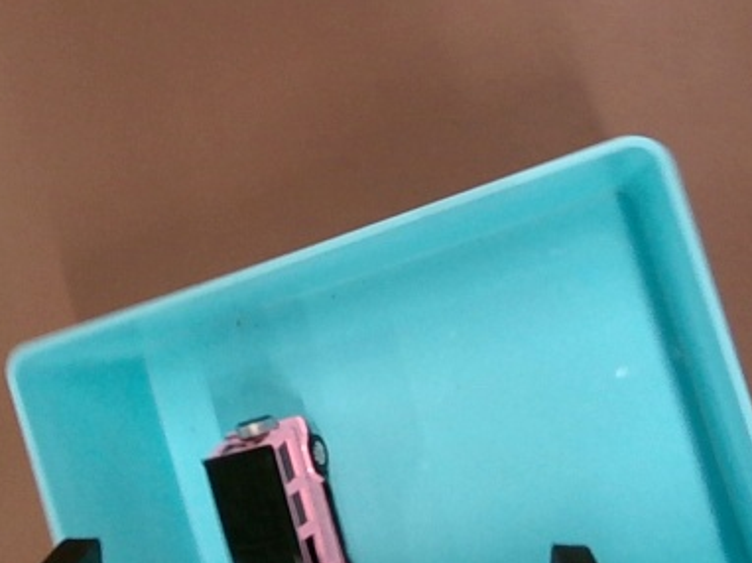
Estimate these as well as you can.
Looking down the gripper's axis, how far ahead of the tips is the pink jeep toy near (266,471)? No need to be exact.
22 cm

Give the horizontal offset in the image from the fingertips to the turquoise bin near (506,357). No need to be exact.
8 cm to the right

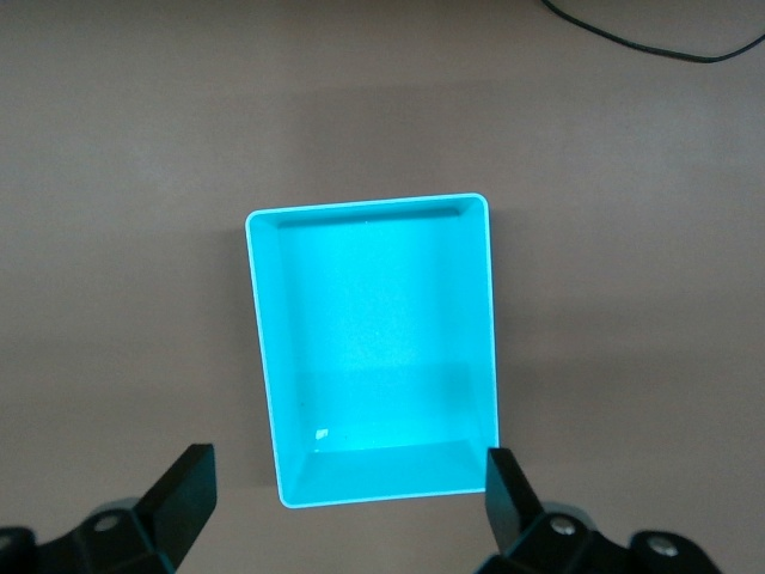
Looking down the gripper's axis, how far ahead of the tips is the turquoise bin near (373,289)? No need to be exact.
41 cm

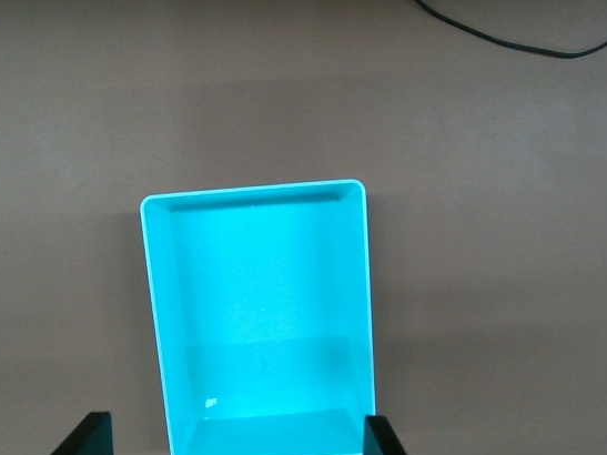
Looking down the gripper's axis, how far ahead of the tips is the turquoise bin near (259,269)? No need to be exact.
41 cm

